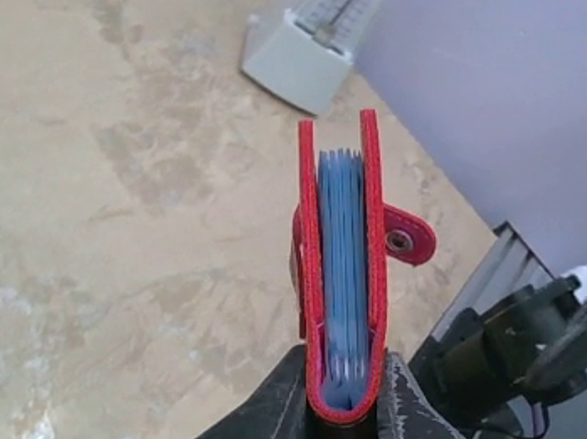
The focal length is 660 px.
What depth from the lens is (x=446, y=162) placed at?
80.0 centimetres

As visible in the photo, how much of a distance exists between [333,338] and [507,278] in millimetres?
648

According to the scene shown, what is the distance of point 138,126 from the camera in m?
0.53

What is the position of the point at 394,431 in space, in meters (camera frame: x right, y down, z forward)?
(0.014, 0.030, 0.092)

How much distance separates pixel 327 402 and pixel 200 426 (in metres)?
0.32

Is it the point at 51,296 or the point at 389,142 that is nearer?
the point at 51,296

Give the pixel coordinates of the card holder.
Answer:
[342, 249]

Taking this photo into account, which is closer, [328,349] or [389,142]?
[328,349]

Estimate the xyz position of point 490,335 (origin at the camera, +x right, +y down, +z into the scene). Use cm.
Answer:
(15.3, 9.0, 49.2)

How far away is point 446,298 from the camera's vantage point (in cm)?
64.3

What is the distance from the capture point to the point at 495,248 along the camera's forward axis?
0.75 metres

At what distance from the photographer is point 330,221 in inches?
5.40

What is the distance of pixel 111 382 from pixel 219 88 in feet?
1.01

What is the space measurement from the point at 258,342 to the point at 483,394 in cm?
19.0

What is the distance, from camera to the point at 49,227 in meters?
0.44

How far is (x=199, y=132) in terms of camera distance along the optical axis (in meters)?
0.57

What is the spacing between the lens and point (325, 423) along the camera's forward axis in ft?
0.38

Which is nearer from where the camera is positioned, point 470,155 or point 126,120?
point 126,120
